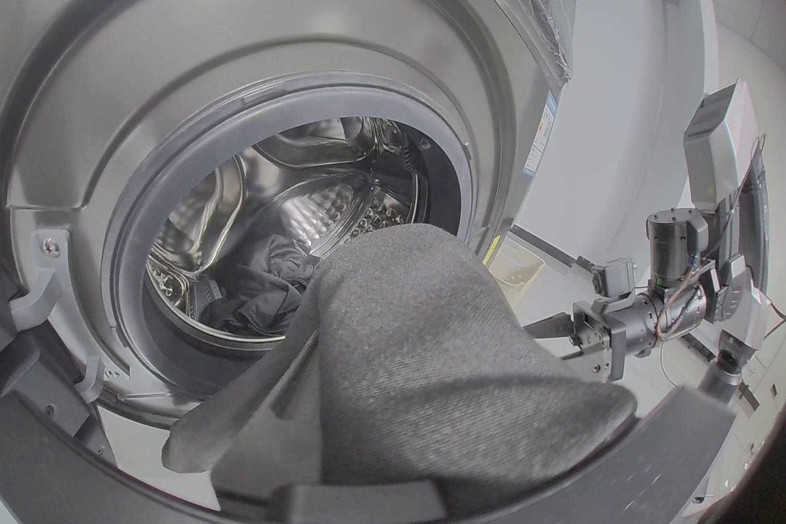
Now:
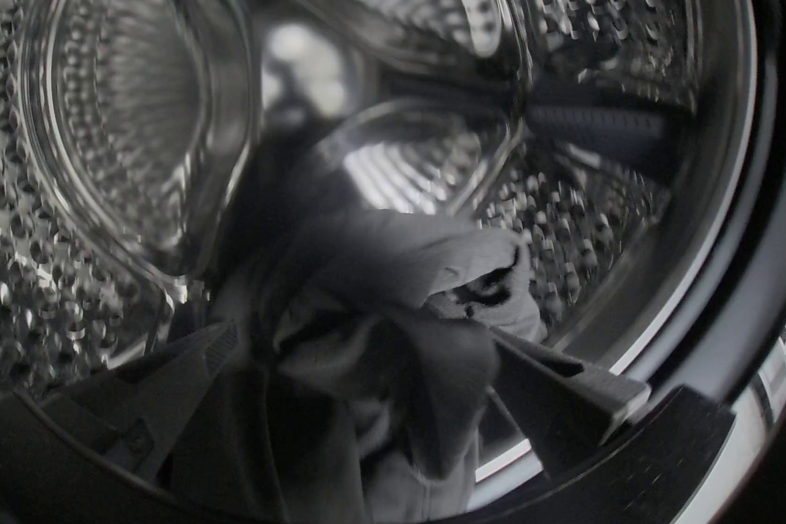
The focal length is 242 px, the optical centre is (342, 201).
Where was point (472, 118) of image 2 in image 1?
[345, 177]
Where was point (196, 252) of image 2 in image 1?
[210, 255]
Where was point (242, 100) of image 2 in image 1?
[238, 187]
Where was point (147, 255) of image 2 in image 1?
[181, 260]
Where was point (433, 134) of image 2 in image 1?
[328, 186]
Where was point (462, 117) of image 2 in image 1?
[339, 178]
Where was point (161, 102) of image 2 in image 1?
[199, 188]
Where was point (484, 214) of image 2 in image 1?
[357, 224]
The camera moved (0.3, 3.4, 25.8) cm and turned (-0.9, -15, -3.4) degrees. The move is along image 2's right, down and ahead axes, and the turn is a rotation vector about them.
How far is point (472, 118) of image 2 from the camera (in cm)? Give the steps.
Same point in image 1: (345, 177)
Lens distortion: too large to triangulate
Depth ≈ 23.0 cm
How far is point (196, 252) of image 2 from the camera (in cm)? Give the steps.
Same point in image 1: (210, 255)
Lens distortion: too large to triangulate
Depth ≈ 20.9 cm
